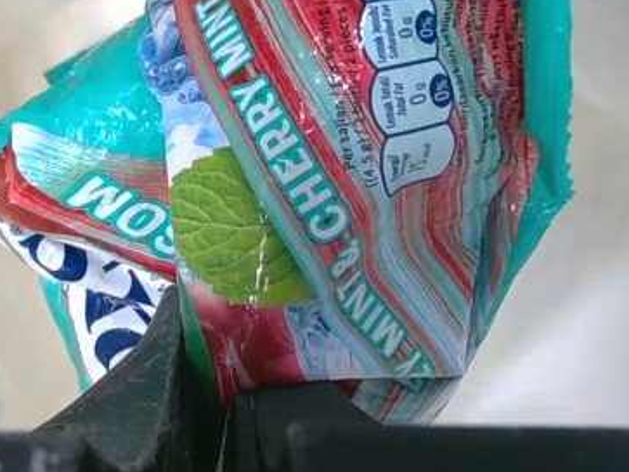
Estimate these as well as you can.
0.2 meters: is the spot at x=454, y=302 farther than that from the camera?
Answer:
No.
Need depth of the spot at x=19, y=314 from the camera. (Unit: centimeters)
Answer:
Somewhere near 41.2 centimeters.
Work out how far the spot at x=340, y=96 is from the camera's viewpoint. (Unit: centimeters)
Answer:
It's about 9.3 centimeters away.
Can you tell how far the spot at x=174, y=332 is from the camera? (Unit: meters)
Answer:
0.111 meters or so.
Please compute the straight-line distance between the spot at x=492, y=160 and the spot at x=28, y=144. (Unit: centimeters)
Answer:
It comes to 7.9 centimeters.
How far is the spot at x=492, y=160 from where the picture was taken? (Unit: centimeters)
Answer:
Around 10.9 centimeters.
